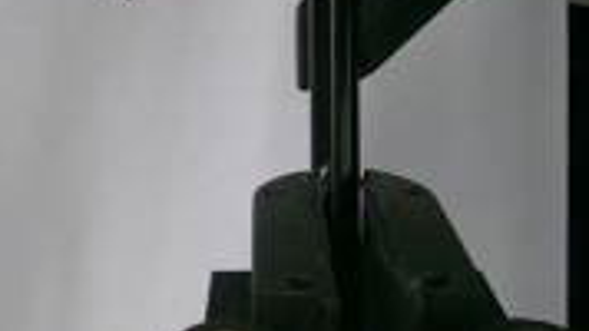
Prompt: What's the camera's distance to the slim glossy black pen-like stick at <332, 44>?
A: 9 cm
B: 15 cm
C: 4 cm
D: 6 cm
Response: A

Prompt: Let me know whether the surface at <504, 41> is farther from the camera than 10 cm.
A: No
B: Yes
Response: B

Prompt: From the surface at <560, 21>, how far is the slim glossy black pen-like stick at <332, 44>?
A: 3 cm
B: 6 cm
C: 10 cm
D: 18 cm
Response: D

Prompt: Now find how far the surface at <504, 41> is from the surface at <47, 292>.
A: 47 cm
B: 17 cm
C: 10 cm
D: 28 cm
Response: B

